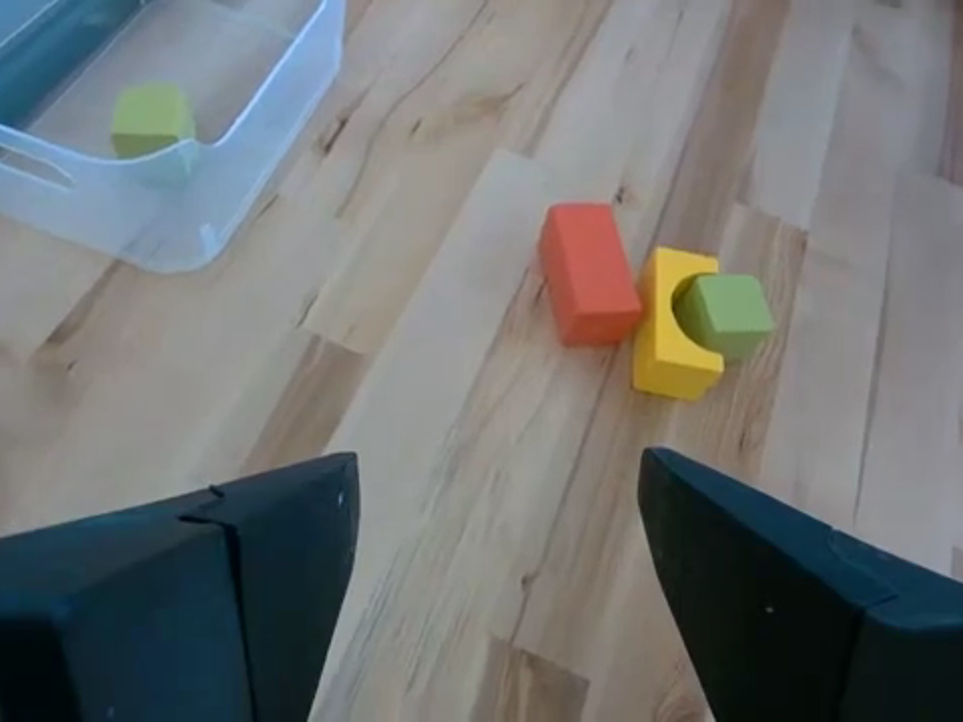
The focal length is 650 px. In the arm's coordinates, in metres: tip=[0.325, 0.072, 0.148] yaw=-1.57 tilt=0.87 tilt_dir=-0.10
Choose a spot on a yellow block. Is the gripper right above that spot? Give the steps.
Yellow block: at (679, 370)
Going straight down, the gripper lands at: (422, 620)
Error right in the image ≈ 0.106 m
Error up in the image ≈ 0.099 m
Image right, in the arm's axes = (cos(yaw), sin(yaw)) = (cos(-1.57), sin(-1.57)) = (0.001, -1.000)
Image up, in the arm's axes = (-sin(yaw), cos(yaw)) = (1.000, 0.001)
Move = error right * image right + error up * image up = 0.106 * (0.001, -1.000) + 0.099 * (1.000, 0.001) = (0.099, -0.106) m
New position = tip + move = (0.325, 0.072) + (0.099, -0.106) = (0.424, -0.034) m
Length of the move = sqrt(0.099^2 + (-0.106)^2) = 0.145 m
Lined up (within 0.02 m)? 0.145 >= 0.02, so no
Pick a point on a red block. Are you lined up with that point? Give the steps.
Red block: at (580, 247)
Going straight down, the gripper lands at: (422, 620)
Error right in the image ≈ 0.067 m
Error up in the image ≈ 0.156 m
Image right, in the arm's axes = (cos(yaw), sin(yaw)) = (cos(-1.57), sin(-1.57)) = (0.001, -1.000)
Image up, in the arm's axes = (-sin(yaw), cos(yaw)) = (1.000, 0.001)
Move = error right * image right + error up * image up = 0.067 * (0.001, -1.000) + 0.156 * (1.000, 0.001) = (0.156, -0.067) m
New position = tip + move = (0.325, 0.072) + (0.156, -0.067) = (0.481, 0.005) m
Length of the move = sqrt(0.156^2 + (-0.067)^2) = 0.170 m
Lined up (within 0.02 m)? 0.170 >= 0.02, so no
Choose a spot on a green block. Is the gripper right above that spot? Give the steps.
Green block: at (723, 309)
Going straight down, the gripper lands at: (422, 620)
Error right in the image ≈ 0.128 m
Error up in the image ≈ 0.126 m
Image right, in the arm's axes = (cos(yaw), sin(yaw)) = (cos(-1.57), sin(-1.57)) = (0.001, -1.000)
Image up, in the arm's axes = (-sin(yaw), cos(yaw)) = (1.000, 0.001)
Move = error right * image right + error up * image up = 0.128 * (0.001, -1.000) + 0.126 * (1.000, 0.001) = (0.126, -0.128) m
New position = tip + move = (0.325, 0.072) + (0.126, -0.128) = (0.451, -0.056) m
Length of the move = sqrt(0.126^2 + (-0.128)^2) = 0.180 m
Lined up (within 0.02 m)? 0.180 >= 0.02, so no
